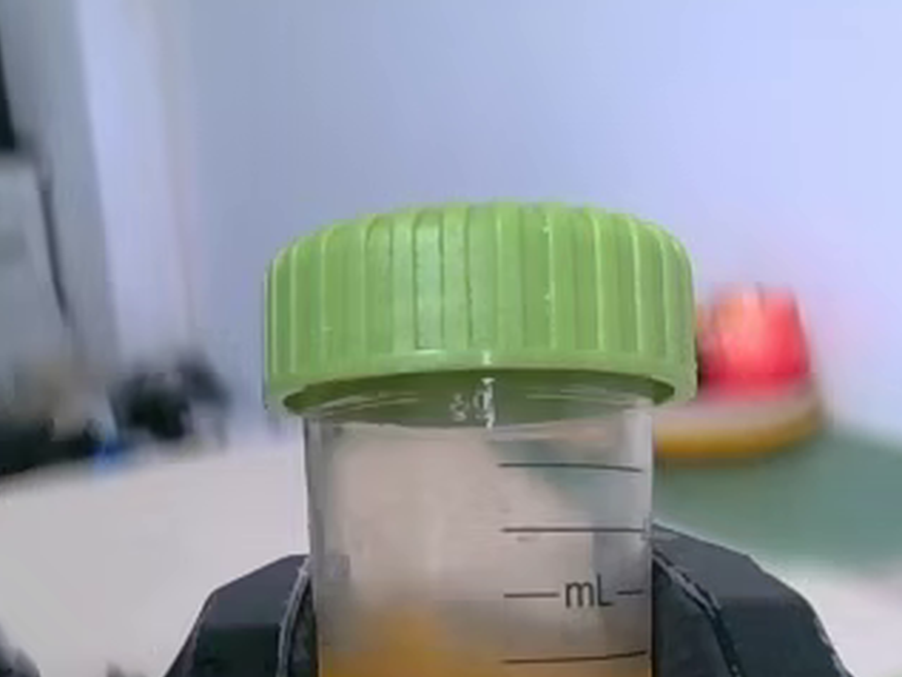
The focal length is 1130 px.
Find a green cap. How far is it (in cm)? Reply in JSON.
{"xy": [445, 288], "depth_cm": 7.8}
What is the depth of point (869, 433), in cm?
72.1
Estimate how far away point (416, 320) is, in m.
0.079
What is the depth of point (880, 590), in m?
0.527
